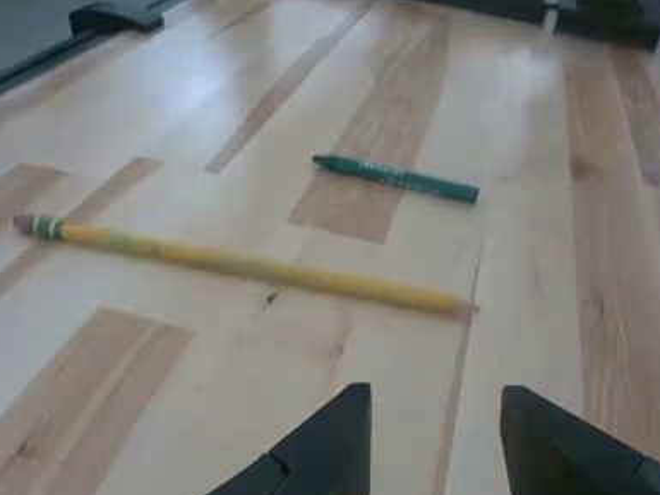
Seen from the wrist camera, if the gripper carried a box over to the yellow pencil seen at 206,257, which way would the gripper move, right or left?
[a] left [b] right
a
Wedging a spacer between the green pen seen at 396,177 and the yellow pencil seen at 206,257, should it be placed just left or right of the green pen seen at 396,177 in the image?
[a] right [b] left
b
